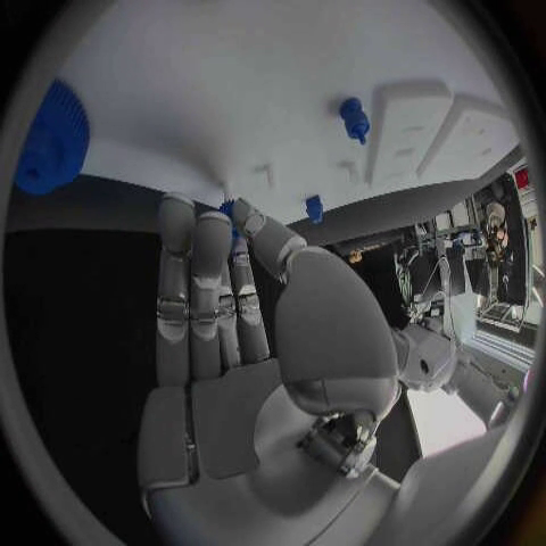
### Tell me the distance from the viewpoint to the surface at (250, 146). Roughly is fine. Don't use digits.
nine centimetres

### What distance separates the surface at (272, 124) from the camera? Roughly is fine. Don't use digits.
seven centimetres

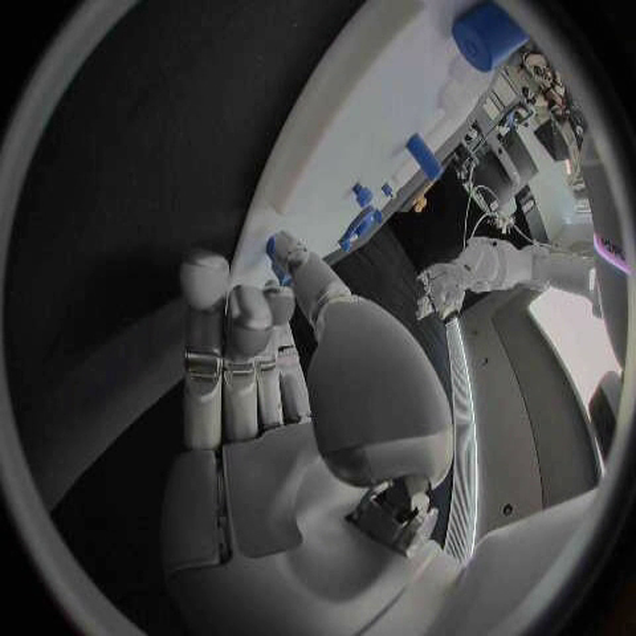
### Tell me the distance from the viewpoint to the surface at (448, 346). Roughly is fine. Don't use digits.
two hundred ten centimetres

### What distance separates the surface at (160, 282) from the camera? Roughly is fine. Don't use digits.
eight centimetres

